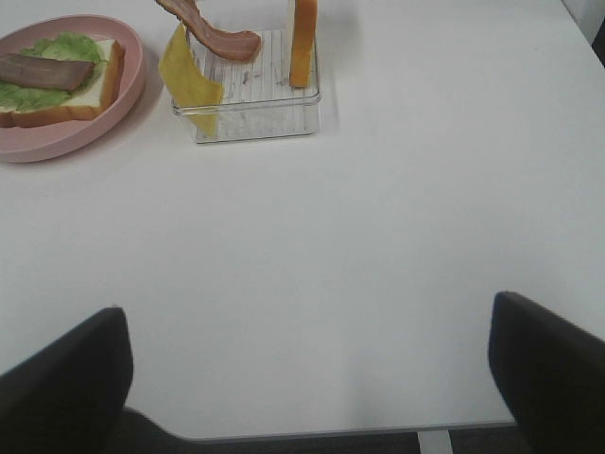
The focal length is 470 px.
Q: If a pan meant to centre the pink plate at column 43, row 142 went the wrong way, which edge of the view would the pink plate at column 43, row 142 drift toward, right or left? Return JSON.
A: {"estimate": "left"}
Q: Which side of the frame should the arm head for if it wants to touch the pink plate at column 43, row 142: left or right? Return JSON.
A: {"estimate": "left"}
